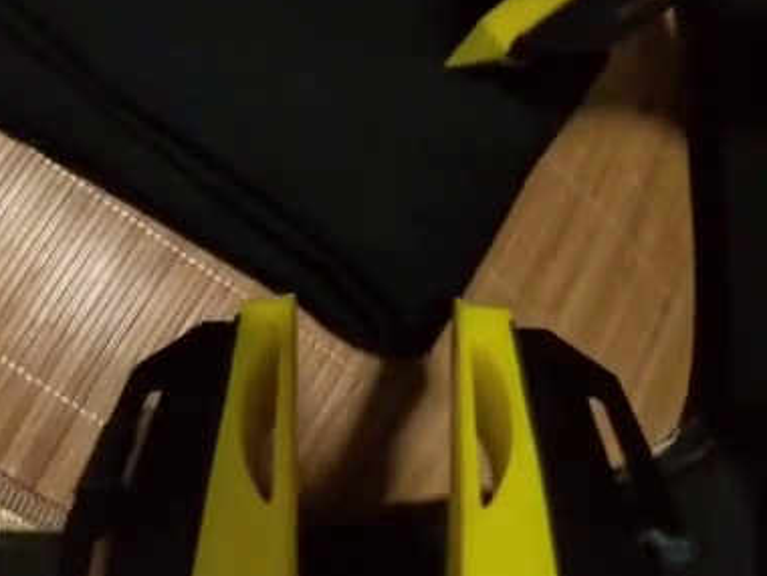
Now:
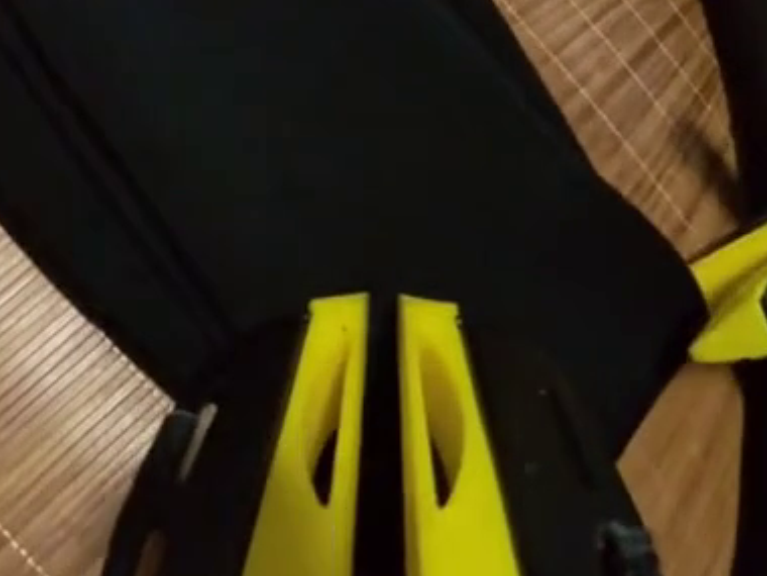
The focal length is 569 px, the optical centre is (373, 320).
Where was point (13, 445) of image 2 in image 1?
out of view
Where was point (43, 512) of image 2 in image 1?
[13, 318]
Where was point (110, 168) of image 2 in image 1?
[4, 0]
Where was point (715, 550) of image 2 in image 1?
[672, 280]
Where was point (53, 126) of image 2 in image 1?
out of view
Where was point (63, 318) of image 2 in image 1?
out of view
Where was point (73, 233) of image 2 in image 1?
out of view
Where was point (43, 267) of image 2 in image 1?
out of view
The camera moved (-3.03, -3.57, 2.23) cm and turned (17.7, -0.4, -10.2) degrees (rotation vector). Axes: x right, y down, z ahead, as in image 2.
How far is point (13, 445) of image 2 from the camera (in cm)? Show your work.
In image 1: out of view, so can't triangulate
Depth ~ 19.0 cm
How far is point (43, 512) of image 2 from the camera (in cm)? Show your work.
In image 1: (13, 318)
Lens distortion: too large to triangulate
Depth ~ 18.9 cm
